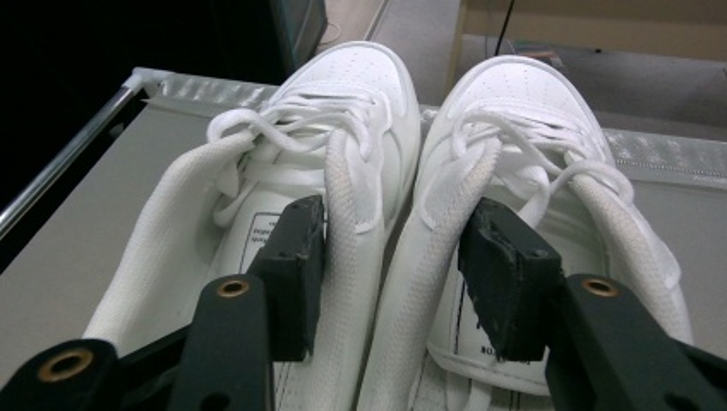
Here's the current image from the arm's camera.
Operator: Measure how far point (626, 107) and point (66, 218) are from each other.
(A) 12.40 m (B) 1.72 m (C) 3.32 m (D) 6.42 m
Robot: B
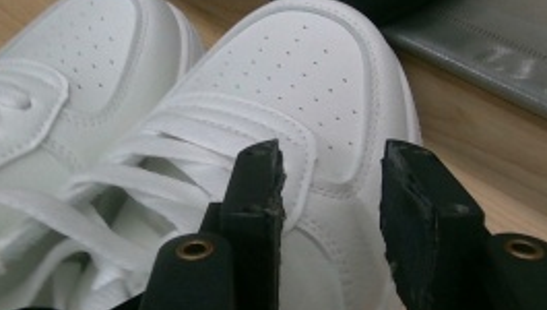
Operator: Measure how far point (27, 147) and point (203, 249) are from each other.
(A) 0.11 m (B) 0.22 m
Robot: A
